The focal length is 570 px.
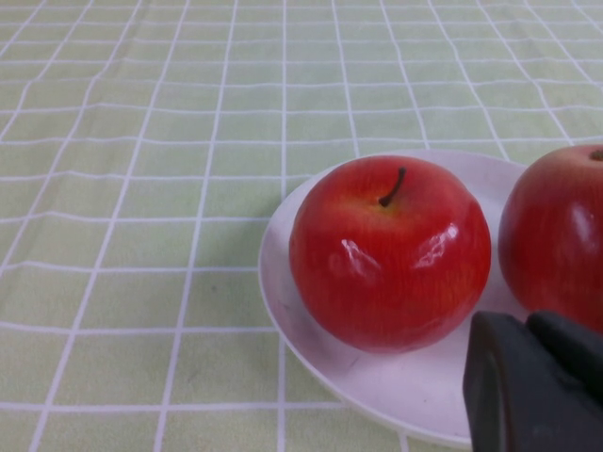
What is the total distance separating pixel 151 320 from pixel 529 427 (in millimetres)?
225

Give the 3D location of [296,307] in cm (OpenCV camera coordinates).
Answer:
(-0.1, 3.6, 27.3)

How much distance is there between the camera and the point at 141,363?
254mm

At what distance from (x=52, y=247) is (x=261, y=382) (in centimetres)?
14.5

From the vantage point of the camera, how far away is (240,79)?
45.3 cm

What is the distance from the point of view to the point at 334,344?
0.257 metres

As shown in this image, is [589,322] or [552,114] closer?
[589,322]

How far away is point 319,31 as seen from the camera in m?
0.521

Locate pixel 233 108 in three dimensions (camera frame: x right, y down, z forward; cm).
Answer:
(-4.8, -9.2, 41.9)

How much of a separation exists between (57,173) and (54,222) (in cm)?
4.8

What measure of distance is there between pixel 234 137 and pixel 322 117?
0.220ft

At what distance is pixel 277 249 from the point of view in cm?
30.4

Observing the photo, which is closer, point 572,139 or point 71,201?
point 71,201

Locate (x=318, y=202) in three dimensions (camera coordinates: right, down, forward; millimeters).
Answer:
(8, -12, 225)

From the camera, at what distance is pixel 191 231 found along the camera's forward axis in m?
0.319

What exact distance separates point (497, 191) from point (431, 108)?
0.357 feet

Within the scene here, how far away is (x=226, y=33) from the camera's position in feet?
1.698

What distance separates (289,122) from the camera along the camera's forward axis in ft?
1.326

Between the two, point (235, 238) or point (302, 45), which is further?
point (302, 45)

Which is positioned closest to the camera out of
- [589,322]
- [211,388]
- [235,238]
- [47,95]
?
[589,322]

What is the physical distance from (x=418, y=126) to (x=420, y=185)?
188 millimetres

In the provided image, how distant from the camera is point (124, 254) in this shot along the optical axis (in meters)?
0.305

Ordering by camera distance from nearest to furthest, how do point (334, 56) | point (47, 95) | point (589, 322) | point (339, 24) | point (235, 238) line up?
point (589, 322) < point (235, 238) < point (47, 95) < point (334, 56) < point (339, 24)
